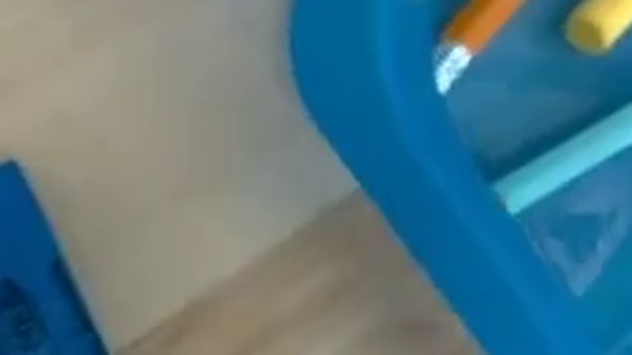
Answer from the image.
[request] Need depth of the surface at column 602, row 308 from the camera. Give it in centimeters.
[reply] I'd say 18.3 centimetres.
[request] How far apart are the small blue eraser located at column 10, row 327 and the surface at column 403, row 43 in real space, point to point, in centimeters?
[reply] About 7.4 centimetres.
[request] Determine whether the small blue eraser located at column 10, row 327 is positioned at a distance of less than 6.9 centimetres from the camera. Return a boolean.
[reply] false
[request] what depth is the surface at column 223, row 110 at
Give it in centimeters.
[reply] Its depth is about 13.3 centimetres.
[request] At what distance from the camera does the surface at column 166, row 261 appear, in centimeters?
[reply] The surface at column 166, row 261 sits about 12.9 centimetres away.
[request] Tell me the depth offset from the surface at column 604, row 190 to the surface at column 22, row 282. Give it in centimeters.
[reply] My estimate is -6.8 centimetres.
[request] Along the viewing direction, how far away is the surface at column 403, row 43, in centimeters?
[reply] Depth: 12.4 centimetres.
